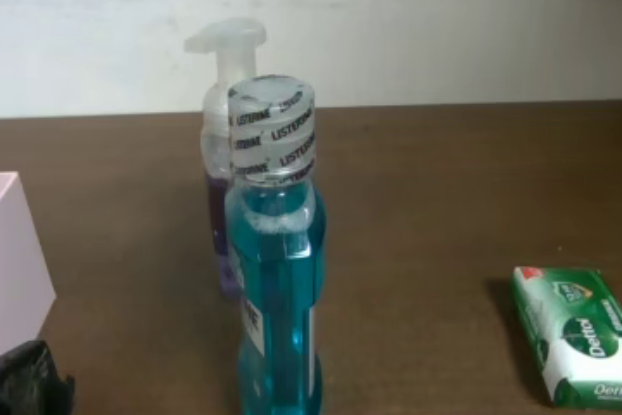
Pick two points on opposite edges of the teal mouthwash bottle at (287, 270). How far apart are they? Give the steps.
Actual size ≈ 3.4 cm
Edges: (234, 270), (323, 270)
Apparent size = 323 − 234 = 89 px
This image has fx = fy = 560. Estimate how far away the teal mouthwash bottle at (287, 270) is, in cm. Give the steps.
Depth = focal length × actual size / apparent size = 560 × 3.4 / 89 = 21.4 cm
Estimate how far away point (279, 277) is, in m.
0.207
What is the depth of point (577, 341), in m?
0.288
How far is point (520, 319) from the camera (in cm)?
34.6
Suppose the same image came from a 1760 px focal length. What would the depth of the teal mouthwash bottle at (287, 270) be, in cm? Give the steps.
Depth = focal length × actual size / apparent size = 1760 × 3.4 / 89 = 67.2 cm
